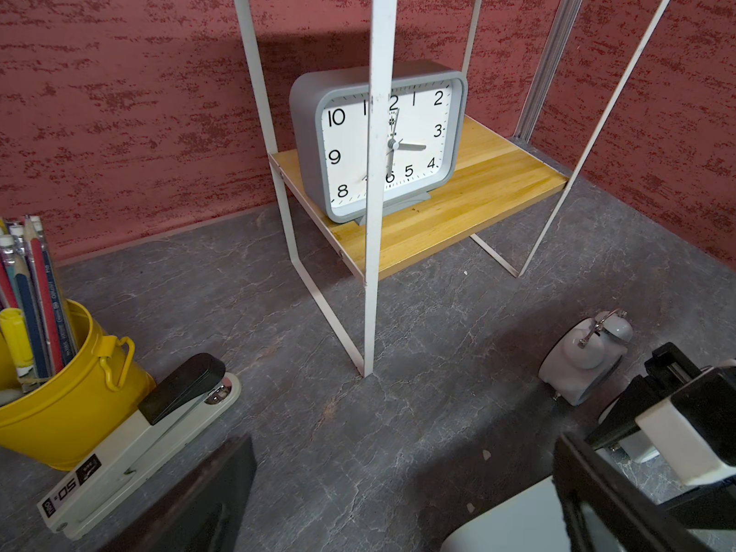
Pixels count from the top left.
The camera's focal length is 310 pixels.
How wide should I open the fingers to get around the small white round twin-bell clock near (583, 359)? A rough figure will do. Looks like 6 cm.
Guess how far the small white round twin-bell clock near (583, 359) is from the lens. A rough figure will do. The small white round twin-bell clock near (583, 359) sits about 30 cm away.
